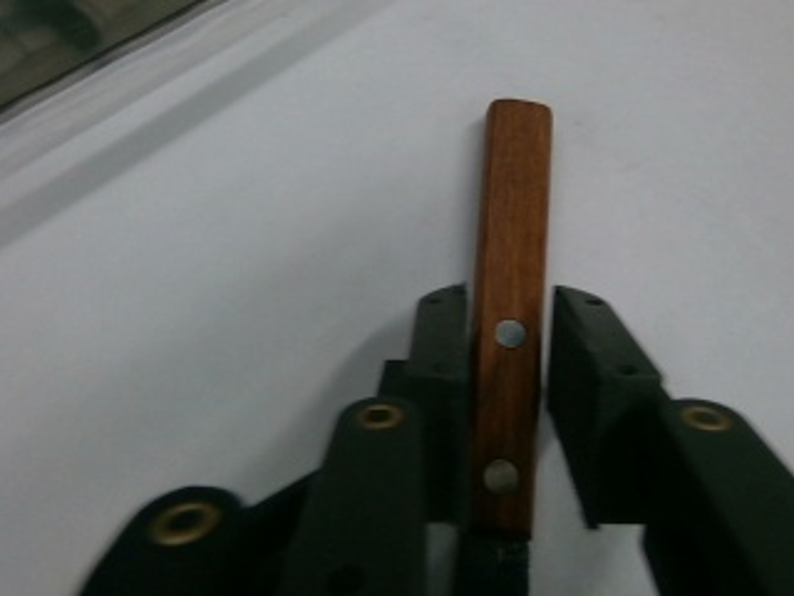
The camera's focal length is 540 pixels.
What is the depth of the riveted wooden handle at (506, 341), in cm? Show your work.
Real size ≈ 7.9 cm
Edges: (498, 532), (518, 100)
Size in pixels = √((518 − 498)² + (532 − 100)²) = 432 px
Depth = focal length × real size ÷ size in pixels = 540 × 7.9 ÷ 432 = 9.9 cm
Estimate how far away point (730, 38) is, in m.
0.15
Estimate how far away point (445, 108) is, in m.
0.14
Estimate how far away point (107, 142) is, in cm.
13.0
